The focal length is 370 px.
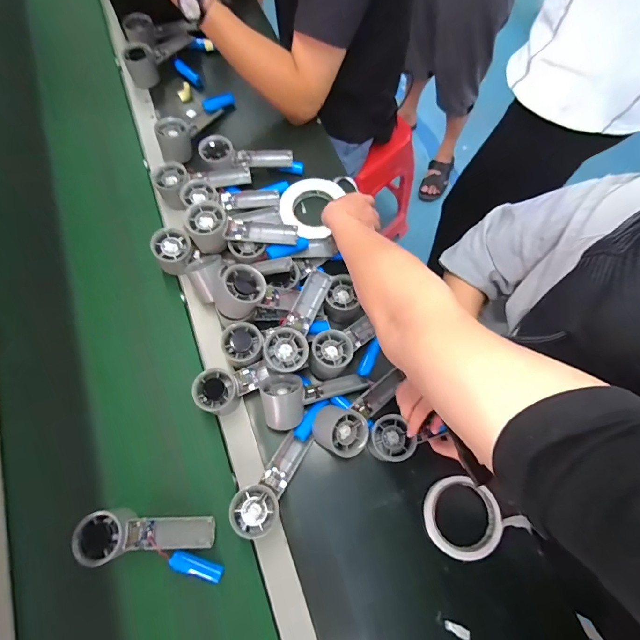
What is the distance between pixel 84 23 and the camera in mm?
873

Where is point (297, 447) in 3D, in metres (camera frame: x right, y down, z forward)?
(-0.031, 0.174, 0.508)

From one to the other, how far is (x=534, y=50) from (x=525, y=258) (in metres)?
0.42

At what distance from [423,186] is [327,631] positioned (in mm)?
1547

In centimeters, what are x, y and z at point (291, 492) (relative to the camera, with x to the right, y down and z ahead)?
(-3.7, 22.9, 49.5)

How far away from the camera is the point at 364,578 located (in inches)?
18.58

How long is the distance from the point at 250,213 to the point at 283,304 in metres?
0.19

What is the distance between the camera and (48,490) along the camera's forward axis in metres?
0.52

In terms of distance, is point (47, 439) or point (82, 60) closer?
point (47, 439)

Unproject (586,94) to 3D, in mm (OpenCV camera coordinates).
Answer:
(454, -384, 642)

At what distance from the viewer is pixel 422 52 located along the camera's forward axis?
4.455ft

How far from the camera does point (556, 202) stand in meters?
0.45

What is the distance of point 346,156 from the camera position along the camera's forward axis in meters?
0.94

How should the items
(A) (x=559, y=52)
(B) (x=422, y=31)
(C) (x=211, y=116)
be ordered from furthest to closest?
(B) (x=422, y=31)
(C) (x=211, y=116)
(A) (x=559, y=52)

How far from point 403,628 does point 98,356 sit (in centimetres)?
56.9

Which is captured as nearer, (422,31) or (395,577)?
(395,577)

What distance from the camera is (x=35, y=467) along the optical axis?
0.53 m

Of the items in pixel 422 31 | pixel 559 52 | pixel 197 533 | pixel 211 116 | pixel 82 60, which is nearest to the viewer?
pixel 197 533

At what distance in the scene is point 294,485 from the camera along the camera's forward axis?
49.6cm

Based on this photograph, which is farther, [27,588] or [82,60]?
[82,60]

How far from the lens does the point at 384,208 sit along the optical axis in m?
1.51

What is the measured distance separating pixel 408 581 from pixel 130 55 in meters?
0.98

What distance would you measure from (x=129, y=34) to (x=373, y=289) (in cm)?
82.4
